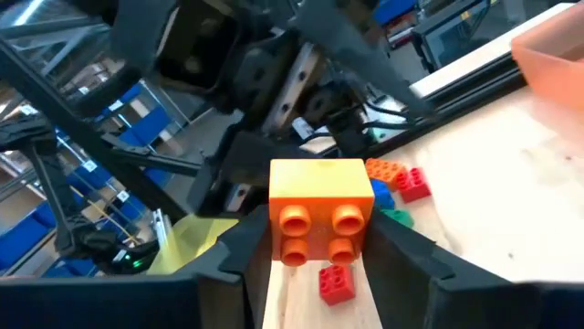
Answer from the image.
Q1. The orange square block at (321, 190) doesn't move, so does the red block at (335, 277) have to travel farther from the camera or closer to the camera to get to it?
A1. closer

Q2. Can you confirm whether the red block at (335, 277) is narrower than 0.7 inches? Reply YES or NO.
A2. NO

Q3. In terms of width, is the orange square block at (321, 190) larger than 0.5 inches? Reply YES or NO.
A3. YES

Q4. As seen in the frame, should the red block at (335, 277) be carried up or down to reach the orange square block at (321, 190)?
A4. up

